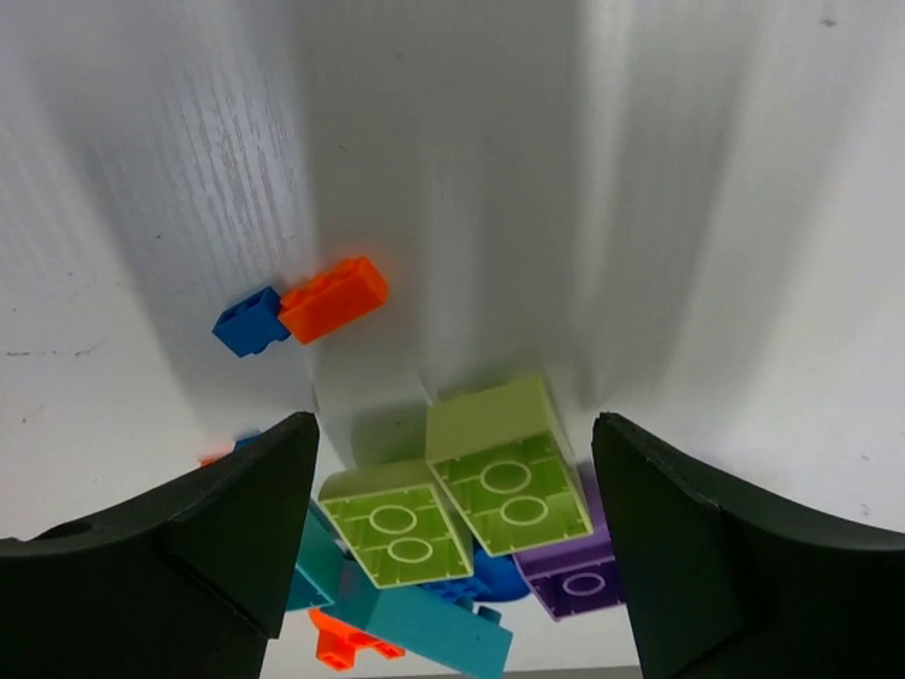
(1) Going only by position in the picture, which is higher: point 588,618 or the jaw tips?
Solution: In the picture, the jaw tips appear higher than point 588,618.
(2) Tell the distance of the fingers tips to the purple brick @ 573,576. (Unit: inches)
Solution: approx 2.6 inches
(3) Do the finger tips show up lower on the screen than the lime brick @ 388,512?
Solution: No.
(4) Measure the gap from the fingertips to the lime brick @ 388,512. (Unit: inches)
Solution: I'd put it at 1.2 inches.
